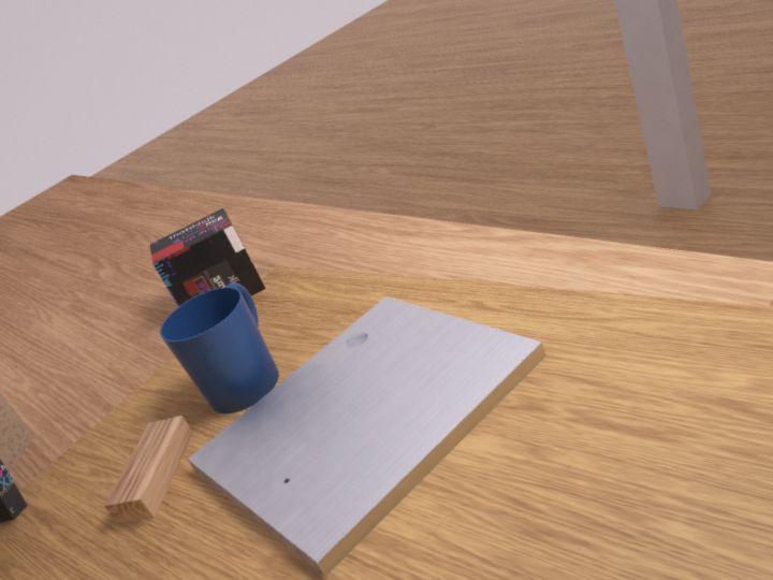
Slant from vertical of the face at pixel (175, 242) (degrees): 90
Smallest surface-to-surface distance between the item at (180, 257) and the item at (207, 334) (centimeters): 9
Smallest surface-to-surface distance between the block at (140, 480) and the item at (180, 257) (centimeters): 18
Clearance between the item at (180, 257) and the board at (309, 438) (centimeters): 18
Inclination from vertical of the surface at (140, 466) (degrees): 90
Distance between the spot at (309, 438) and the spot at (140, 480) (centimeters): 13
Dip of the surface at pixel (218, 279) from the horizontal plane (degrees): 90
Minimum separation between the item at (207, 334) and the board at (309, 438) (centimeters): 2
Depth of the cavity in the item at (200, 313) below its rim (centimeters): 8
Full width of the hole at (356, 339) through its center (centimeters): 2
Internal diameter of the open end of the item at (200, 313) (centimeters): 7
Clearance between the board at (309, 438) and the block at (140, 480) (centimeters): 2
